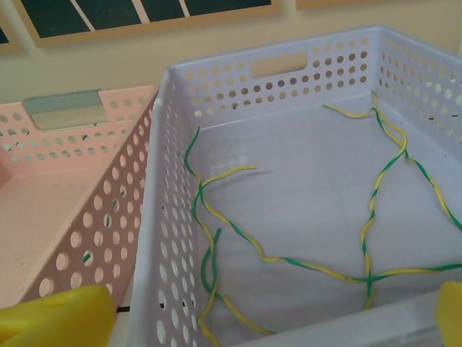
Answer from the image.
<question>Which way should I jog the tool to line it up with the pink basket at pixel <73, 182>, left or right? Tell me briefly.</question>
<answer>Left.</answer>
<question>After going 500 mm forward, am I still short of the pink basket at pixel <73, 182>?</question>
<answer>no</answer>
